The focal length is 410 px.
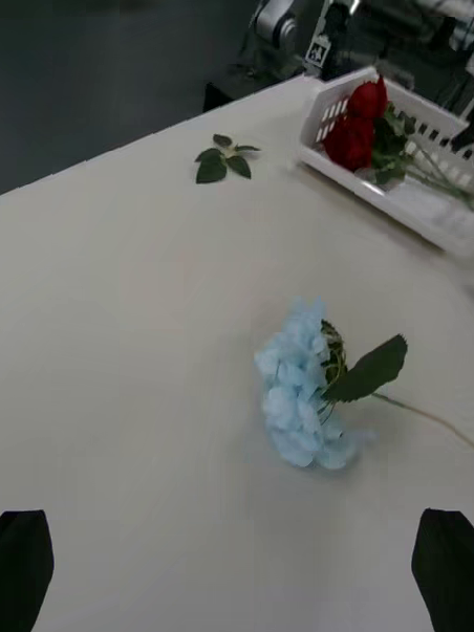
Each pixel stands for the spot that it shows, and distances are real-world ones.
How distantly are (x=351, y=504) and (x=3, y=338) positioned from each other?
0.374 meters

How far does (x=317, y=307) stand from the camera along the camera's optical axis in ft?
1.320

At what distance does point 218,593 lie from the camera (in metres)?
0.314

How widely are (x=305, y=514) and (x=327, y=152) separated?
61.0 cm

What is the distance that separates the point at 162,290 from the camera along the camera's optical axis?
0.490m

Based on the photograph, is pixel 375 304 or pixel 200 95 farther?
pixel 200 95

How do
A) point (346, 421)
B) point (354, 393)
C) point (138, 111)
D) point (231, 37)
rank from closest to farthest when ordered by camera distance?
point (354, 393) < point (346, 421) < point (138, 111) < point (231, 37)

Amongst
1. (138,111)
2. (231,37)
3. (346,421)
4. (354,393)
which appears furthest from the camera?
(231,37)

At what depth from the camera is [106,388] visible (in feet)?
1.303

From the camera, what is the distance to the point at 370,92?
70.9 cm

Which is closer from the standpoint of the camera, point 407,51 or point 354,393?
point 354,393

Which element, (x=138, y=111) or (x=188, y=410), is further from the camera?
(x=138, y=111)

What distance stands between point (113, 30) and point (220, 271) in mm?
3116

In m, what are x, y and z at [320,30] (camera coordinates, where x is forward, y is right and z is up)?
(1.827, 0.372, 1.275)

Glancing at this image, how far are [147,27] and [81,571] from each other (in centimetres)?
359.7

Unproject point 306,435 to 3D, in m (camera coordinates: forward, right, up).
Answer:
(0.347, 0.059, -0.101)

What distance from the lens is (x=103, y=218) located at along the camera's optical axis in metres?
0.543

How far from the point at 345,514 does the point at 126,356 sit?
0.260 meters

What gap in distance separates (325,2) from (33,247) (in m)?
2.017

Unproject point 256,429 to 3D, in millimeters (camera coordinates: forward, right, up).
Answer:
(408, 19, -113)

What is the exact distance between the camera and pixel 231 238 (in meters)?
0.578

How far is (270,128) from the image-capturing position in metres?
0.812

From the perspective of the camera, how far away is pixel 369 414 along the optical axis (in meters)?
0.449
